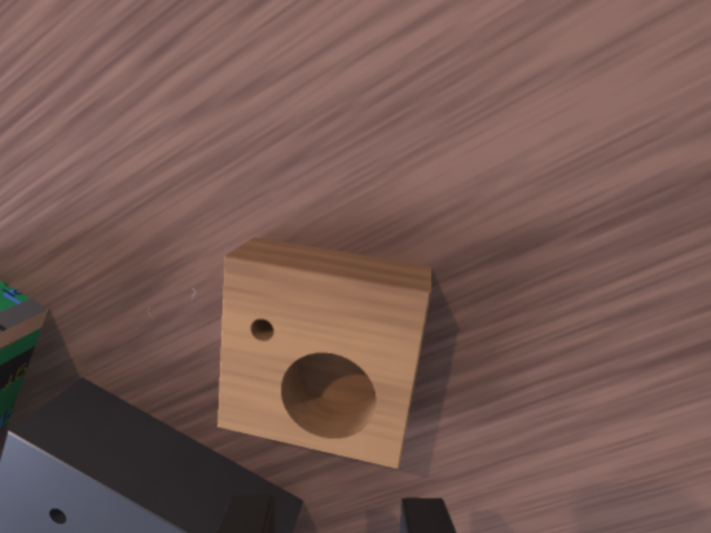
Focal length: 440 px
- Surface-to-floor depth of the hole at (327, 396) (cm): 2
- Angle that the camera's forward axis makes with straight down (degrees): 20
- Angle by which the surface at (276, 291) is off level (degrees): 0
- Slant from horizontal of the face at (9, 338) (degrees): 90
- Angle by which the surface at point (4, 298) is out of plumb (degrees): 0
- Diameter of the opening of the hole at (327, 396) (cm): 3
